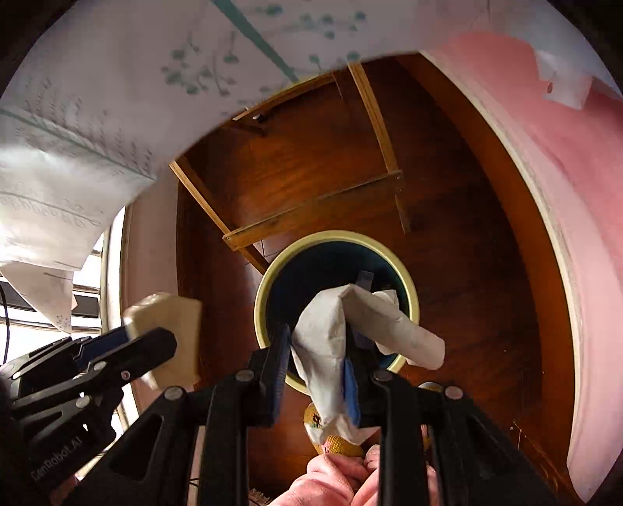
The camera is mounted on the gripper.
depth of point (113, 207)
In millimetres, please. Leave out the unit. 130
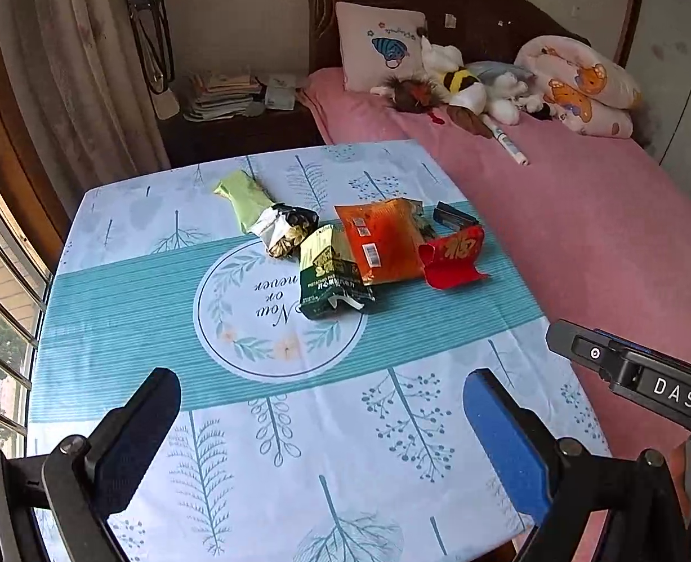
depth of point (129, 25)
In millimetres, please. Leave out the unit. 643
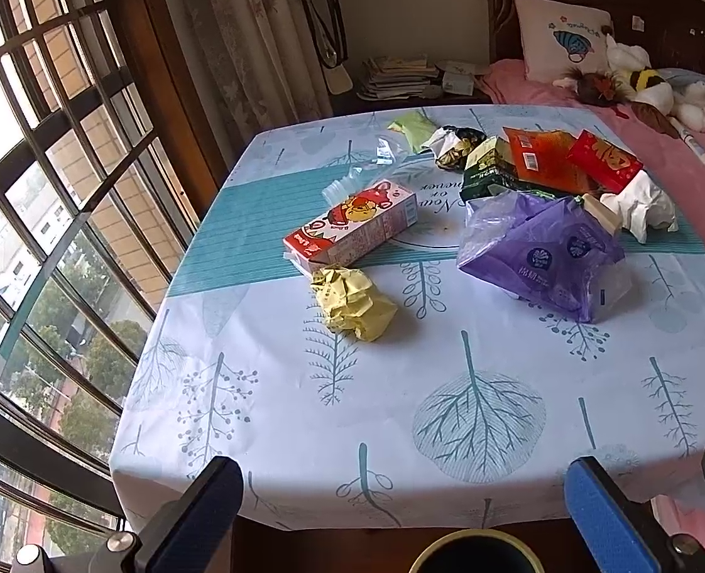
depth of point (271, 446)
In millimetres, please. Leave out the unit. 279
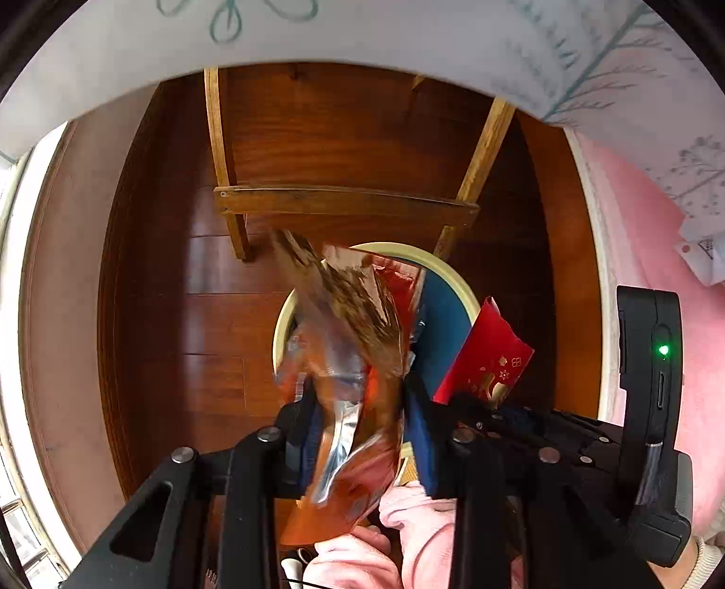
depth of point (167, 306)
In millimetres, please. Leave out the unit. 512
